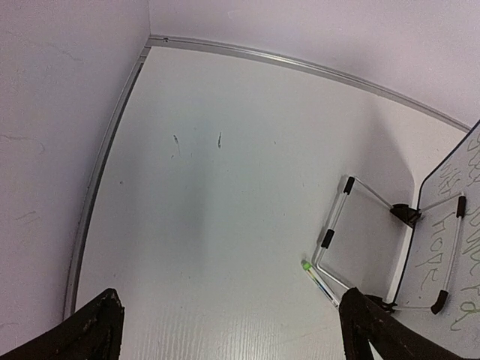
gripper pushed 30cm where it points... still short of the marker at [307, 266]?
No.
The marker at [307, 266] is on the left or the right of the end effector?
Right.
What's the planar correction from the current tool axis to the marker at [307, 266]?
Right 9.6cm; down 15.5cm.
